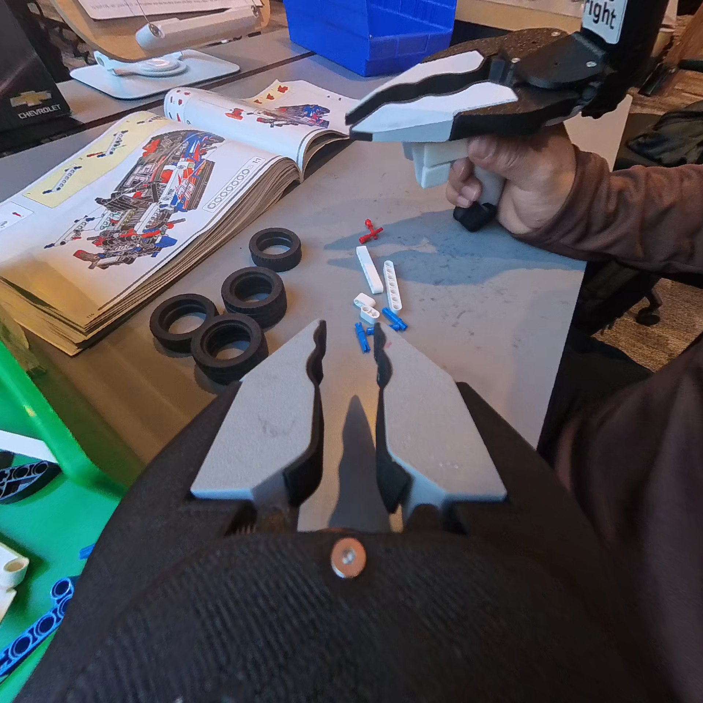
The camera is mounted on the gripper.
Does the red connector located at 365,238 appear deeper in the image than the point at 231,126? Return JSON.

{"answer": false}

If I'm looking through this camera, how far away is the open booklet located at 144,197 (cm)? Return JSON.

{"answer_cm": 26}

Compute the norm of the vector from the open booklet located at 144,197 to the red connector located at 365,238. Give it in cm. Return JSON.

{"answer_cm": 20}

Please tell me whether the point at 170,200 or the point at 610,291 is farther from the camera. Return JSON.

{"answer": "point at 610,291"}

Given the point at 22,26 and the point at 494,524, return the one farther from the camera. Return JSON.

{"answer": "point at 22,26"}

